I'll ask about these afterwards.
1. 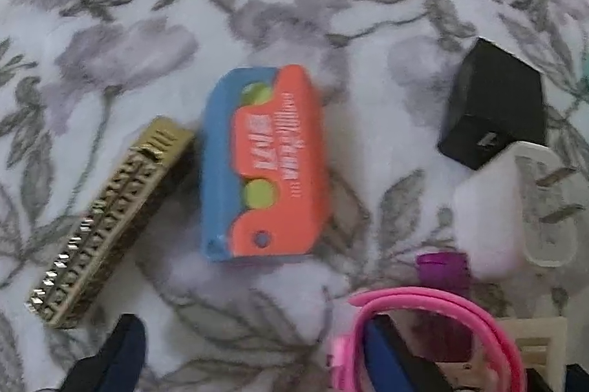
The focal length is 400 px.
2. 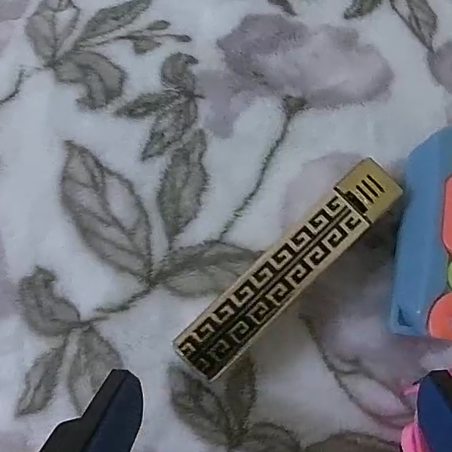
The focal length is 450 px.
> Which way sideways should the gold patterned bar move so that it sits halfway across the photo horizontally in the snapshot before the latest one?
right
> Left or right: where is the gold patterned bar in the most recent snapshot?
right
